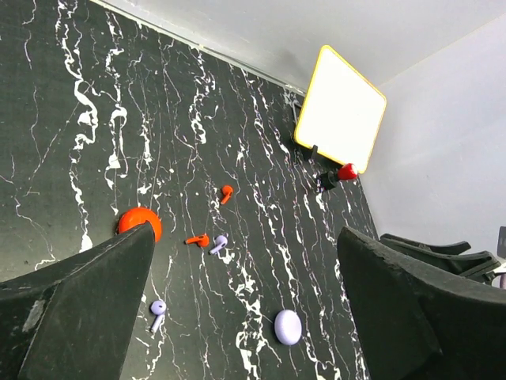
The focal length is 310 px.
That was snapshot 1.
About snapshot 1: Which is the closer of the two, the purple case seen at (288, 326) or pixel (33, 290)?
pixel (33, 290)

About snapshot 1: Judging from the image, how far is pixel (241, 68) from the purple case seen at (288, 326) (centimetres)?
50.2 cm

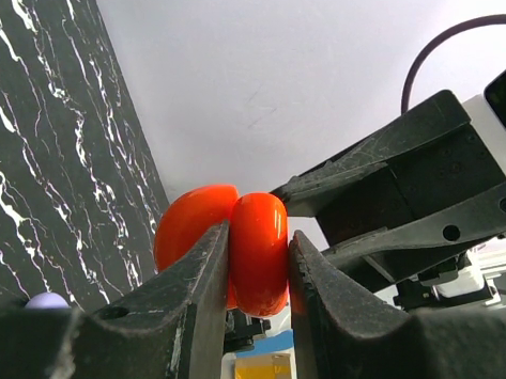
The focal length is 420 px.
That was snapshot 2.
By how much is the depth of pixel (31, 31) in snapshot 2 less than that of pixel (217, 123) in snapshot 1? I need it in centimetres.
12.1 cm

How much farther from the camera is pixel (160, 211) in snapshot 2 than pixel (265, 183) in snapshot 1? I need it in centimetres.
15.7 cm

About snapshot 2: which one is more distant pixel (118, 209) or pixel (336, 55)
pixel (336, 55)

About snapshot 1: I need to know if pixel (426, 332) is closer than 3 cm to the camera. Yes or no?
no

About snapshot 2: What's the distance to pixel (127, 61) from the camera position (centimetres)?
67.8 cm

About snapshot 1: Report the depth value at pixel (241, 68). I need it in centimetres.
64.9 cm

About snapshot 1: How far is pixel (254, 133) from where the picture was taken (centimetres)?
59.9 cm

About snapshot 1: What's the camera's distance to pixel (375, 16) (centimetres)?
62.7 cm

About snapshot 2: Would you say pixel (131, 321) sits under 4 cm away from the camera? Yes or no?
no

